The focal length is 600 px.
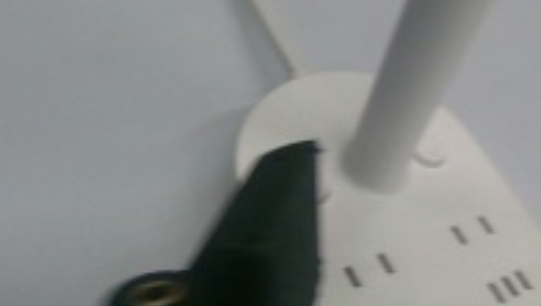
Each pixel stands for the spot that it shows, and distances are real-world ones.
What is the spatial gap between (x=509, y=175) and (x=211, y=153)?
136 mm

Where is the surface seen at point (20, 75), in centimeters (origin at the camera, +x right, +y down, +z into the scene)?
(-9.7, -3.1, 26.4)

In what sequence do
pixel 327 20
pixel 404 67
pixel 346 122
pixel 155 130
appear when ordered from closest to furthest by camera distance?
pixel 404 67 → pixel 346 122 → pixel 155 130 → pixel 327 20

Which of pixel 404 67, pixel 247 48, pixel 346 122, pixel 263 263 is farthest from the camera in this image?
pixel 247 48

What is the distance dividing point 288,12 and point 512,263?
0.18 meters

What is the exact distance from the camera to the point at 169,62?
0.915ft

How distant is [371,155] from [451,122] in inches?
2.19

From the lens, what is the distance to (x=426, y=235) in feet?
0.66

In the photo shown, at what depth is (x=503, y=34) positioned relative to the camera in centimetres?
33.2

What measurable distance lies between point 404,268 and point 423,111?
0.05 meters

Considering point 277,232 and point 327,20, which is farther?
point 327,20

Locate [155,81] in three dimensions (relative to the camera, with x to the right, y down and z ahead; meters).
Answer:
(-0.047, -0.031, 0.271)

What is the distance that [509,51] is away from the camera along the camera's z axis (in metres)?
0.32

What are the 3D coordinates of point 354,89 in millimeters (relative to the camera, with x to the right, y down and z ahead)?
(34, -26, 242)

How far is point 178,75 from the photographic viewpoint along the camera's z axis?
0.902 feet

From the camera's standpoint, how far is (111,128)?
25.3 centimetres

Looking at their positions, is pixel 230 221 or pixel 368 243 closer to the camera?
pixel 230 221

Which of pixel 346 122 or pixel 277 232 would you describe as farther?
pixel 346 122

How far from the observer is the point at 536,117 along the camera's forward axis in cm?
29.4

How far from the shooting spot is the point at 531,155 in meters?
0.28

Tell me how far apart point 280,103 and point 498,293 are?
0.11 m

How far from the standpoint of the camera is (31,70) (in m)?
0.27

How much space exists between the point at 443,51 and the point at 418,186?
6.8 centimetres
